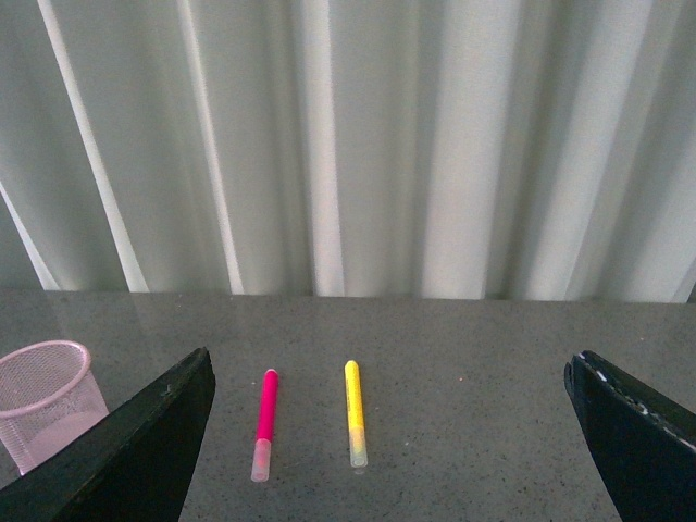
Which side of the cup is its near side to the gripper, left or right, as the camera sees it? Right.
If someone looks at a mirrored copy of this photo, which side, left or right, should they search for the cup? Right.
